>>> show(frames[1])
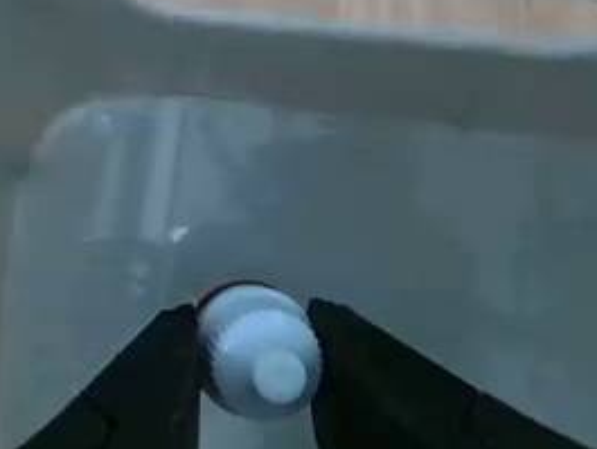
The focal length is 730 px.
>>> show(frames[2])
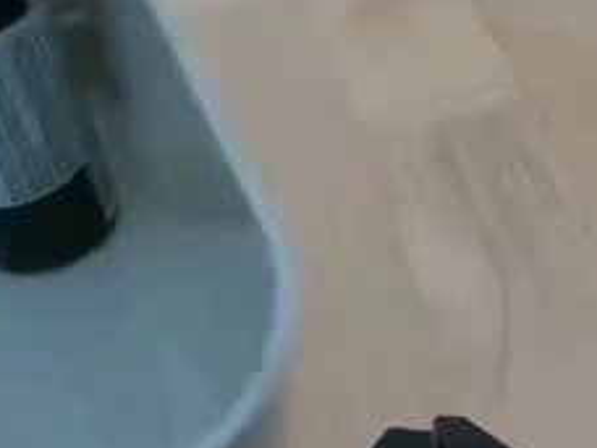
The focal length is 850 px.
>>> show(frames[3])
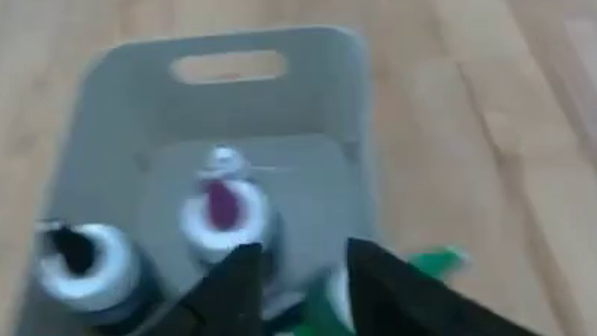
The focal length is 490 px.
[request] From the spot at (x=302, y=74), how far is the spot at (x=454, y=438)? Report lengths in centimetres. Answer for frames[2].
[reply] Roughly 16.1 centimetres.
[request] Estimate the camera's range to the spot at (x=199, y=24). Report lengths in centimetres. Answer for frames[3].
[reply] Roughly 35.4 centimetres.
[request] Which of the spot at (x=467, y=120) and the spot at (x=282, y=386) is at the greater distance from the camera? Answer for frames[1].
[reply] The spot at (x=467, y=120).
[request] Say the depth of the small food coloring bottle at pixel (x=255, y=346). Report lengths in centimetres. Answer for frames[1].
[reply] Roughly 9.1 centimetres.
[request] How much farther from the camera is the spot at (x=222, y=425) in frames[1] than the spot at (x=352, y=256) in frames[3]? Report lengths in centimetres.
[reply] 3.5 centimetres.
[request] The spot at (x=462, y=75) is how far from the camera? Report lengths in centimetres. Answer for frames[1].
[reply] Roughly 11.7 centimetres.
